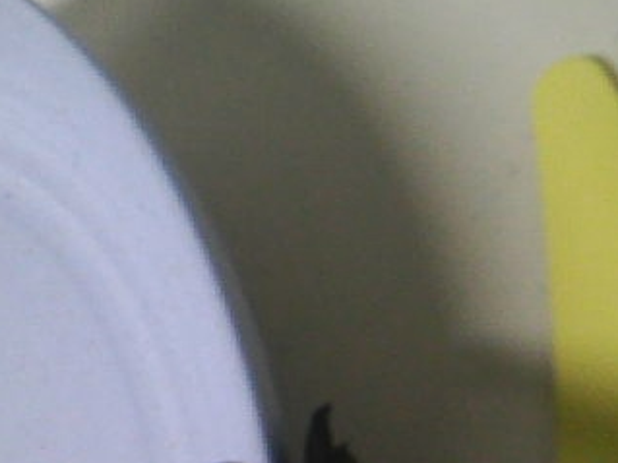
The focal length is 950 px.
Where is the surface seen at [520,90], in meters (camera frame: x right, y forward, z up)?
(0.034, 0.158, 0.023)

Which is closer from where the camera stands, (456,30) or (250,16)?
(456,30)

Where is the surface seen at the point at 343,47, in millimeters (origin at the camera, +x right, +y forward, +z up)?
(7, 183, 35)

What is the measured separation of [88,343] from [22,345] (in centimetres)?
1.7

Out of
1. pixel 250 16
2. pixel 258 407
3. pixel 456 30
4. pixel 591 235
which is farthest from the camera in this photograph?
pixel 250 16

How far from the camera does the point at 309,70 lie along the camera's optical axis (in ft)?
0.61

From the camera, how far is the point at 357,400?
6.30 inches

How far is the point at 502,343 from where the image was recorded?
0.15 meters

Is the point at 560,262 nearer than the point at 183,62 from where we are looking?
Yes

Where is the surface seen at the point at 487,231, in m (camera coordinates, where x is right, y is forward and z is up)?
(0.028, 0.154, 0.000)

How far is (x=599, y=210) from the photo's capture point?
0.14 meters

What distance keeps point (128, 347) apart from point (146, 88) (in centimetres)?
7.9

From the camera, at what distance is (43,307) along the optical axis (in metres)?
0.17

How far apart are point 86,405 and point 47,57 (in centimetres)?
5.7

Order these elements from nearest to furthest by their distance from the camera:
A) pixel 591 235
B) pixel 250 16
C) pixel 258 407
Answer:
pixel 258 407
pixel 591 235
pixel 250 16

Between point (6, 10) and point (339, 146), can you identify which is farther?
point (339, 146)

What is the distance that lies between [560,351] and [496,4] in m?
0.06

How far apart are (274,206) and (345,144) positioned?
0.061ft

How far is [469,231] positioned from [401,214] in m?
0.01

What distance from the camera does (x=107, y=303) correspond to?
15.8 centimetres

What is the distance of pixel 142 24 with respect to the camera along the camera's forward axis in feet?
0.72

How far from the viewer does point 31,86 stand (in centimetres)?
15.9

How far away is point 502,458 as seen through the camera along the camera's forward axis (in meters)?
0.14
